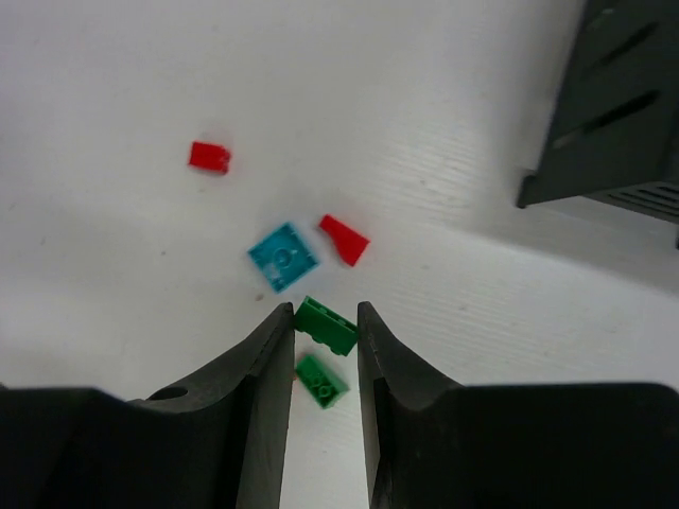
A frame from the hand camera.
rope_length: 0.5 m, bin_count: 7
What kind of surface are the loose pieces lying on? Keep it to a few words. A plain white surface
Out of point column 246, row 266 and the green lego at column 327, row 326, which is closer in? The green lego at column 327, row 326 is nearer the lens.
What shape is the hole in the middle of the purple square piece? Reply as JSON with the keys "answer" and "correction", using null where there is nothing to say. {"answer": "round", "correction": "The square piece is blue, not purple."}
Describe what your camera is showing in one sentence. Two dark gripper fingers hold a small green brick above a white surface scattered with red, blue and green toy pieces, with part of a dark slotted object at the upper right.
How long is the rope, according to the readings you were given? The rope is 0.5 m long.
